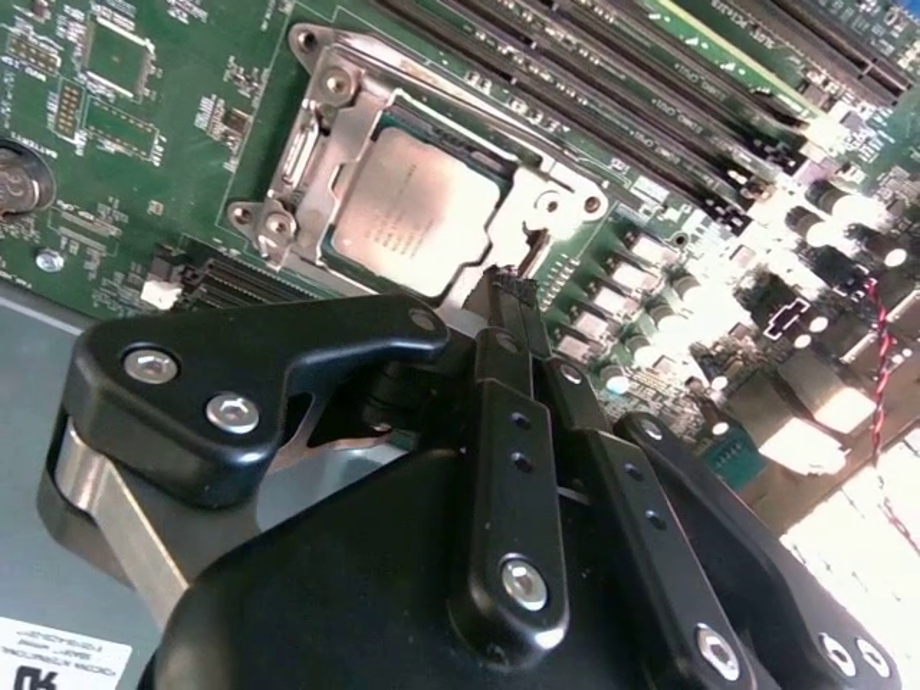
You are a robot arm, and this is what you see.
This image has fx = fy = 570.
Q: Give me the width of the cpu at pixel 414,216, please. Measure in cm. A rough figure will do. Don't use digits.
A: four centimetres
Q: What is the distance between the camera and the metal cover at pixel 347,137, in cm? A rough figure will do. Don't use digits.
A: sixteen centimetres
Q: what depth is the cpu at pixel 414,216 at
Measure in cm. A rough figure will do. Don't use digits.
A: seventeen centimetres
